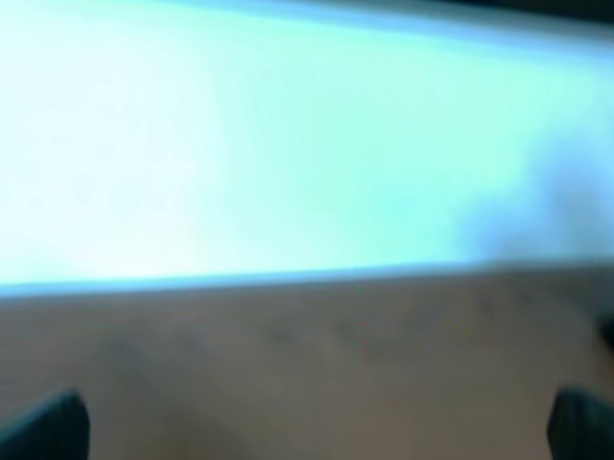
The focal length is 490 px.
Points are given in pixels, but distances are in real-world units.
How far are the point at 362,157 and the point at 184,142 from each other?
0.23m

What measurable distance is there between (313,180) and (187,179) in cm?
16.0

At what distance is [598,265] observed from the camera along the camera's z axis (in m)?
0.89

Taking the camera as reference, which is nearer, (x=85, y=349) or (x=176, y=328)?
(x=85, y=349)

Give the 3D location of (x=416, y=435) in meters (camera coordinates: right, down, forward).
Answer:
(0.125, 0.236, 0.546)

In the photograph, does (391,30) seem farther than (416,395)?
No

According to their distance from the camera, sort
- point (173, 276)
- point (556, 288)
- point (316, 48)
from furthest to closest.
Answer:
point (556, 288) > point (173, 276) > point (316, 48)

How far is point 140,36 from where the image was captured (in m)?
0.47

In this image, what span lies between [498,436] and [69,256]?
1.864 ft

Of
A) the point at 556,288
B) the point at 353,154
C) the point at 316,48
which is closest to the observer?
the point at 316,48

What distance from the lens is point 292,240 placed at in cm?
68.5

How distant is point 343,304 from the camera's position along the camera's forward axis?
696 millimetres

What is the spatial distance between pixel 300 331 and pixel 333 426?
13.9cm

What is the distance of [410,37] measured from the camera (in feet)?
1.78

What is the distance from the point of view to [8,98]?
1.569ft

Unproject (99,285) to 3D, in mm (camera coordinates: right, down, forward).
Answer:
(-277, 74, 643)

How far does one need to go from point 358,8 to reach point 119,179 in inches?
12.86

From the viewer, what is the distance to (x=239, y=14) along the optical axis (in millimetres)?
485

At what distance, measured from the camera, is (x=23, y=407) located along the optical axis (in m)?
0.49

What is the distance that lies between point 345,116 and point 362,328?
285mm

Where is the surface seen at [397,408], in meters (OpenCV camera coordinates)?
(0.107, 0.213, 0.571)

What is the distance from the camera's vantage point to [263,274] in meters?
0.71

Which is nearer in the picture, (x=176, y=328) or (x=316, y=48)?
(x=316, y=48)
